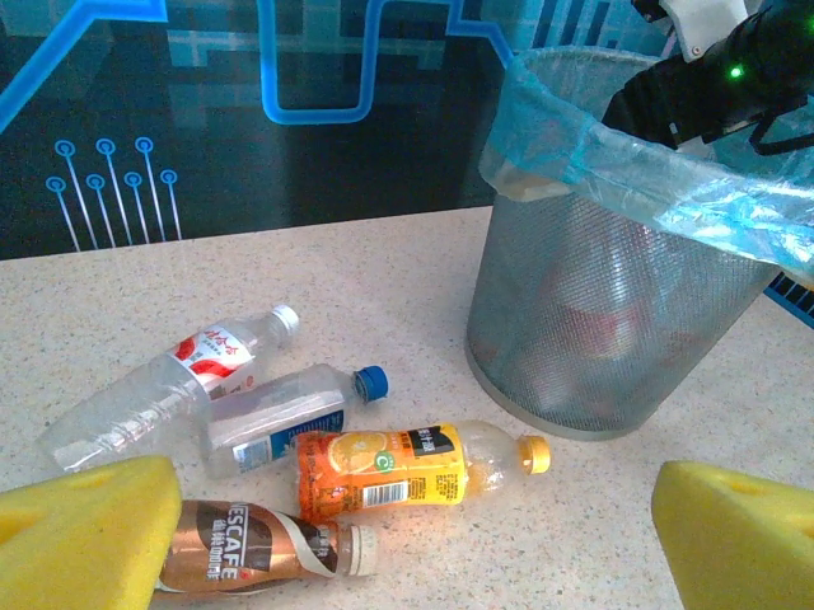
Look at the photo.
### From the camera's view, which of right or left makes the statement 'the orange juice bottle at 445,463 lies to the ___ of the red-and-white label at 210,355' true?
right

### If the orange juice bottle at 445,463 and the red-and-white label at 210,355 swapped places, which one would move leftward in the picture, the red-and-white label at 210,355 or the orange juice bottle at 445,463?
the orange juice bottle

